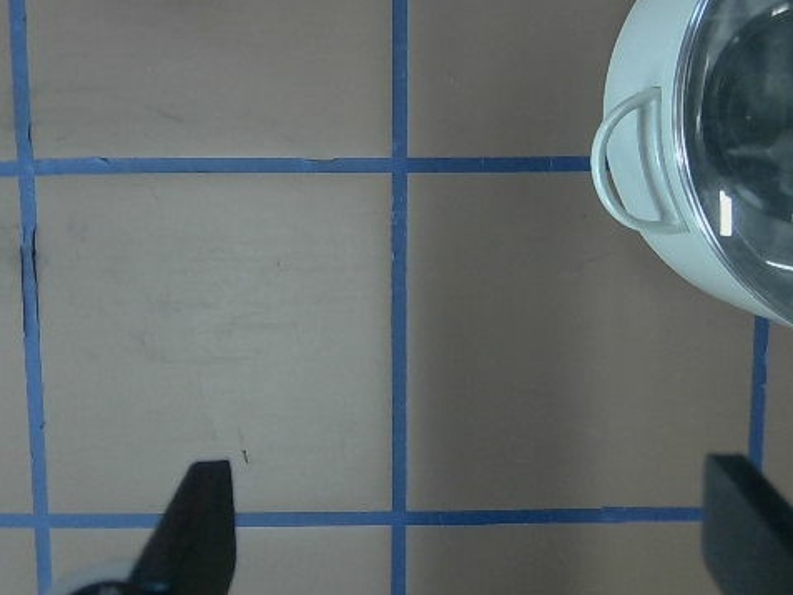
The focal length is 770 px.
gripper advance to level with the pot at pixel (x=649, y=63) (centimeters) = 25.4
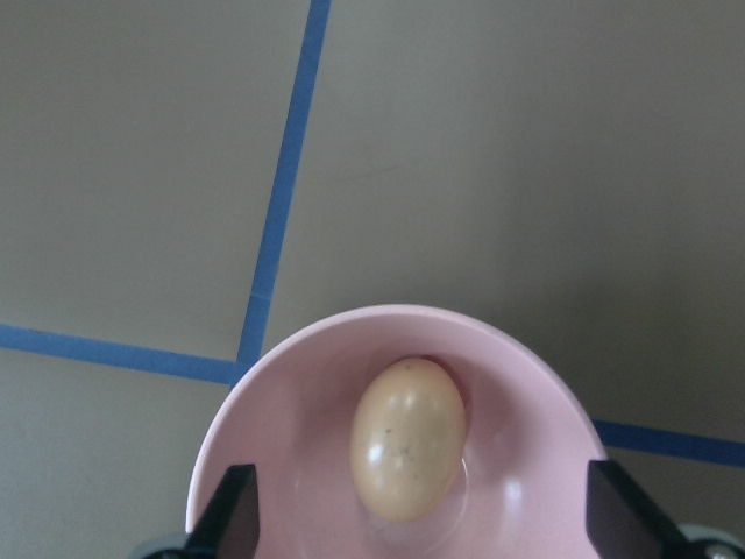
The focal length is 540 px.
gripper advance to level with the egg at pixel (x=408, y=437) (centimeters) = 3.2
